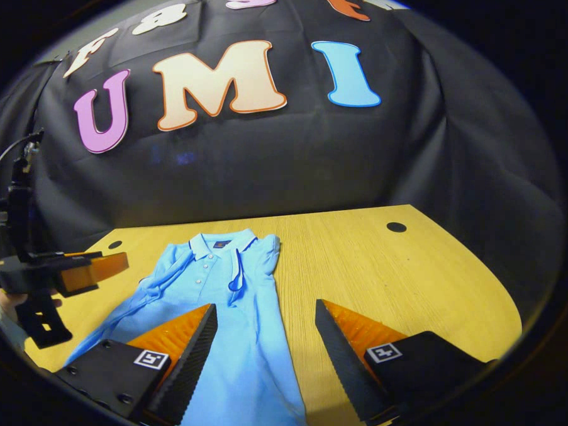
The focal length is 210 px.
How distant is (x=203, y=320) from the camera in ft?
0.342

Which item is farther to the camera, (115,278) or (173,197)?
(173,197)

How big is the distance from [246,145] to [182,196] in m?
0.252

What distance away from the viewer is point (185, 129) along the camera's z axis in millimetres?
448

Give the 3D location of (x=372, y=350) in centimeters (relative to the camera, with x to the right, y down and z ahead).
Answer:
(4.4, 7.2, 6.6)

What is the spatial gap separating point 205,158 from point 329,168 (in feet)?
1.123

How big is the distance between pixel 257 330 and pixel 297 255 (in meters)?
0.201

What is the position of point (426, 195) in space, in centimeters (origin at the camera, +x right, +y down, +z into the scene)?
(54.3, -8.0, 61.6)

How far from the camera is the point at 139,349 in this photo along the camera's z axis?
54mm

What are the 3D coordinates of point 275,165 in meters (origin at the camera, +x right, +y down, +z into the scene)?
(-0.022, -0.145, 0.522)

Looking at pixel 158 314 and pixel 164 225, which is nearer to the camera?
pixel 158 314

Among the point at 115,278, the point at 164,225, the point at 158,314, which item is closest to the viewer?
the point at 158,314

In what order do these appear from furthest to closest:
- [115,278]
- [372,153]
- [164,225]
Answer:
[164,225] → [372,153] → [115,278]

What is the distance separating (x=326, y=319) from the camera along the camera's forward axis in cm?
11.9

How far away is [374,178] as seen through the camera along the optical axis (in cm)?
56.9

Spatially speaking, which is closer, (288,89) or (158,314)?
(158,314)

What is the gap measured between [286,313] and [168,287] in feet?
0.735

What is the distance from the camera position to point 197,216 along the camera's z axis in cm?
57.7

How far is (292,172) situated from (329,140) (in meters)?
0.147

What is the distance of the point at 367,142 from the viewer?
51.4 cm

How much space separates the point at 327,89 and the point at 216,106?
0.301 meters

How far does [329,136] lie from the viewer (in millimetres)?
498

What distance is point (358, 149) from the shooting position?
52.2 centimetres
